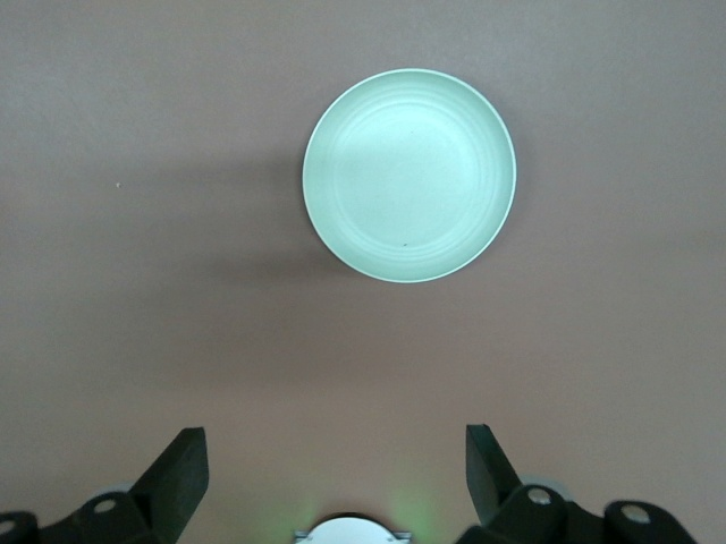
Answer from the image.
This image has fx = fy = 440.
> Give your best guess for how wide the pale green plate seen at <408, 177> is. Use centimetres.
22.7 centimetres.
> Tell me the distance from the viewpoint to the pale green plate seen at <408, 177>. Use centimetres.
48.1 centimetres.
